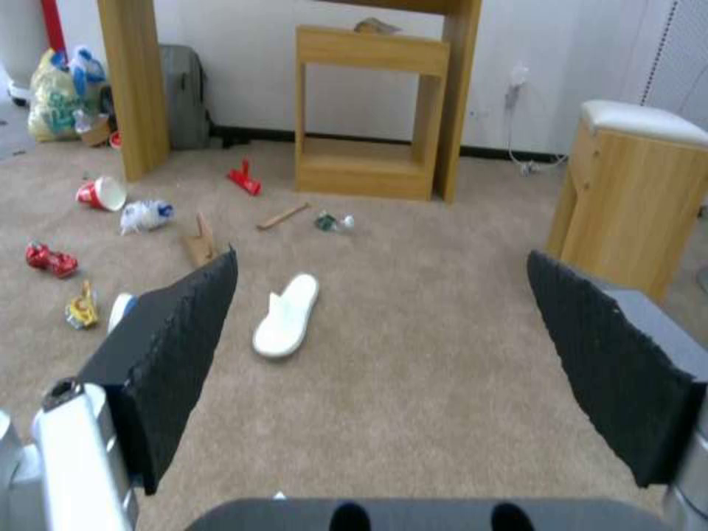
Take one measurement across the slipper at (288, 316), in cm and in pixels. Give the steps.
Actual span ~ 9.5 cm
Opposite edges: (269, 308), (306, 323)
Apparent span = sqrt((306 - 269)**2 + (323 - 308)**2) = 40 px
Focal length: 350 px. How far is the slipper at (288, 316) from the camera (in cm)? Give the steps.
Depth = focal length * actual span / apparent span = 350 * 9.5 / 40 = 83.1 cm
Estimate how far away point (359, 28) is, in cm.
140.3
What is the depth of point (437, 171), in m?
1.60
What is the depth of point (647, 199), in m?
0.82
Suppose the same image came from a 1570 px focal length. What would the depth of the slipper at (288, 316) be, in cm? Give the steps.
Depth = focal length * actual span / apparent span = 1570 * 9.5 / 40 = 372.9 cm
